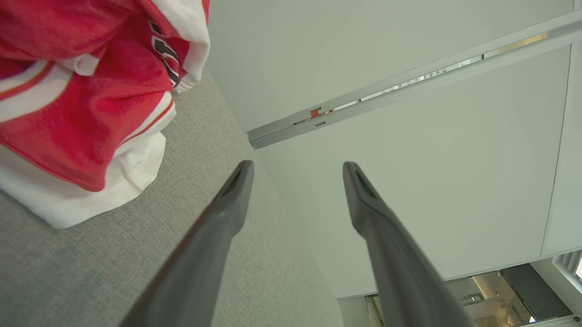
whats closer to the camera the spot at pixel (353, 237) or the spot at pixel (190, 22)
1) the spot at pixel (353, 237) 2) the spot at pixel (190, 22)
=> 2)
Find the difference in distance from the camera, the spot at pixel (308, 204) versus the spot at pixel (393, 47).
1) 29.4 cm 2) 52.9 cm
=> 1)
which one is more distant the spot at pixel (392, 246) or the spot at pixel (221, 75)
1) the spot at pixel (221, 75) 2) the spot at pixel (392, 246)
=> 1)
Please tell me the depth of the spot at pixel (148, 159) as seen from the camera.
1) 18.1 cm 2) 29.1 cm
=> 1)
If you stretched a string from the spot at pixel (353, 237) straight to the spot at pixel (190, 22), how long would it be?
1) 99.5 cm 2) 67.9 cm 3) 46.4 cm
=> 1)
